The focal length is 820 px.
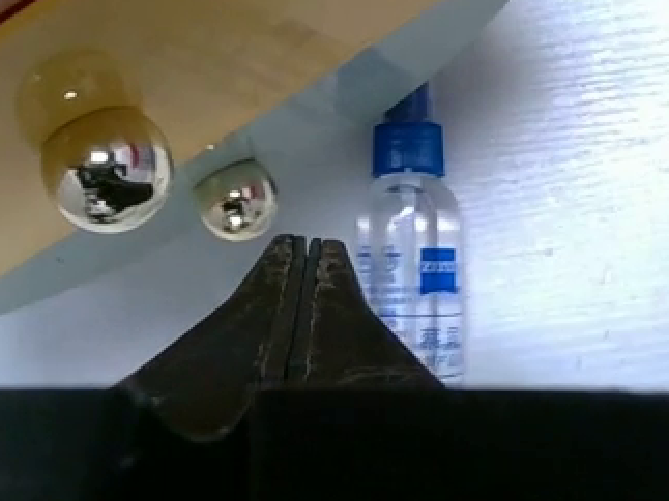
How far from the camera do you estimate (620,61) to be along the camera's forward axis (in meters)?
0.255

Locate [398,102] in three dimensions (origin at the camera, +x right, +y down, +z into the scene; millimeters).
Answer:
(20, -47, 255)

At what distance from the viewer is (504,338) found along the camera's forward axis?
0.261 m

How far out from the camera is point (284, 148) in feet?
0.902

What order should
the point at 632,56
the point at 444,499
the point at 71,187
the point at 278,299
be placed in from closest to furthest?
the point at 444,499
the point at 278,299
the point at 71,187
the point at 632,56

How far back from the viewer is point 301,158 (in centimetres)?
27.6

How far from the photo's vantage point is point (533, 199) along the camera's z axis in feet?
0.854

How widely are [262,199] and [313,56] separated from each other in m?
0.061

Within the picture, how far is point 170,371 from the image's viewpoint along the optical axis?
8.7 centimetres

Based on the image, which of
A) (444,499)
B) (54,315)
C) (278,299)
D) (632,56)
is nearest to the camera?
(444,499)

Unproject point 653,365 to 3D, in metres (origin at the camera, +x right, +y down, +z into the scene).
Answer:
(0.097, 0.035, 0.251)

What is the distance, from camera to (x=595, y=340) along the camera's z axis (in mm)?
255

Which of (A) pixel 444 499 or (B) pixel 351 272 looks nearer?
(A) pixel 444 499

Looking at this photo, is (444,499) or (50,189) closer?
(444,499)

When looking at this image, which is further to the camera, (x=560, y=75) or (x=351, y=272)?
(x=560, y=75)

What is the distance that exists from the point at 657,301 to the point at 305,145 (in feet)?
0.403

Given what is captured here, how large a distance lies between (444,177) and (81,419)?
0.767 feet

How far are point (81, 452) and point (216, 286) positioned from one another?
0.243m

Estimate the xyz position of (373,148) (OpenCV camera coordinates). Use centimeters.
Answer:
(1.2, -3.2, 25.4)

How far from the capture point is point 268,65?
16.0 centimetres

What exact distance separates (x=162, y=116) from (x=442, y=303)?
0.115 m

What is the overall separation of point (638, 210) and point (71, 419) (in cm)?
24.0

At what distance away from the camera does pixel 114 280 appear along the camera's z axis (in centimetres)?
29.2
